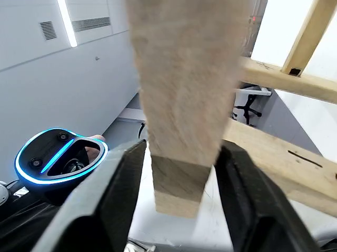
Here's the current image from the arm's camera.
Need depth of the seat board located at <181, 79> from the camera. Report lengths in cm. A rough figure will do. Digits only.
6

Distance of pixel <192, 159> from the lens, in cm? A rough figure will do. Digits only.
8

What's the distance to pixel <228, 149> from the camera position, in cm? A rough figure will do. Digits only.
8

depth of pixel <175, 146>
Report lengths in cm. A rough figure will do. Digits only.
8

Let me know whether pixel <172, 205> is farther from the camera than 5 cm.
yep

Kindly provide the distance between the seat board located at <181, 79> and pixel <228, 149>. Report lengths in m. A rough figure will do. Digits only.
0.04

